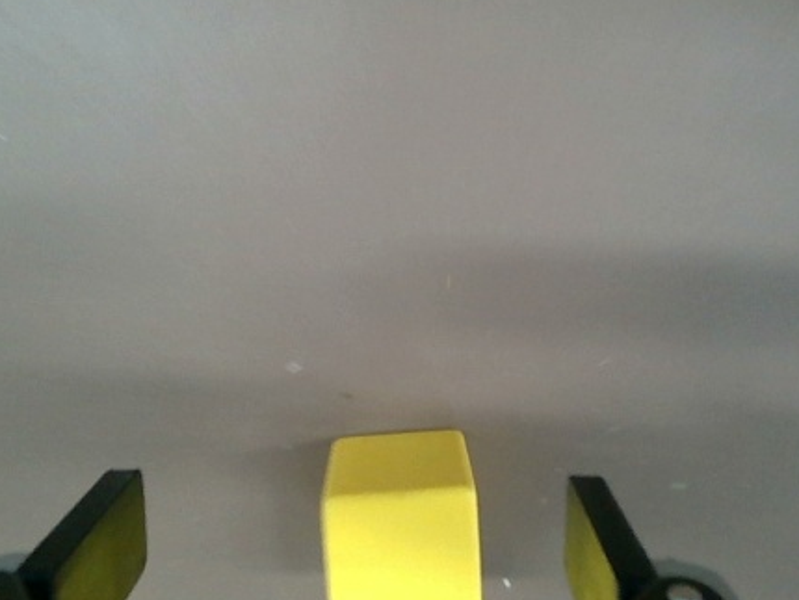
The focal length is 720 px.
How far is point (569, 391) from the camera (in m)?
0.266
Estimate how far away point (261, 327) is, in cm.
26.2
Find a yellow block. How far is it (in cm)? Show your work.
Position in the image: (398, 493)
Edges: (324, 539), (476, 529)
Size in pixels = √((476 - 324)² + (539 - 529)²) = 152 px
Real size ≈ 4.8 cm
Distance from the camera = focal length × real size / size in pixels = 720 × 4.8 / 152 = 22.7 cm
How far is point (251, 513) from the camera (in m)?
0.272
